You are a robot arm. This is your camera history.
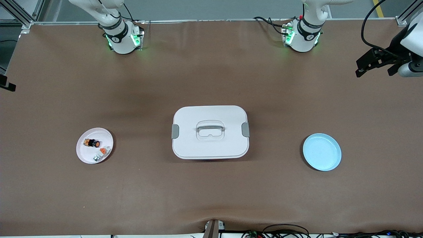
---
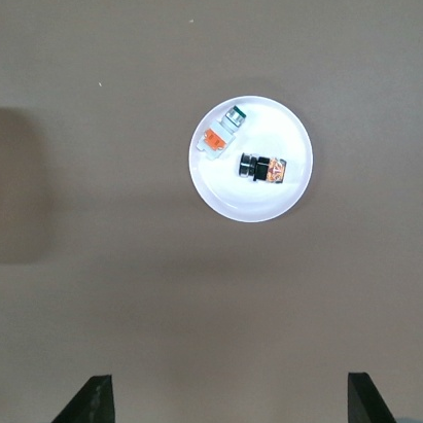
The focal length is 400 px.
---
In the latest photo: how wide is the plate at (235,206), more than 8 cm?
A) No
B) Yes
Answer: B
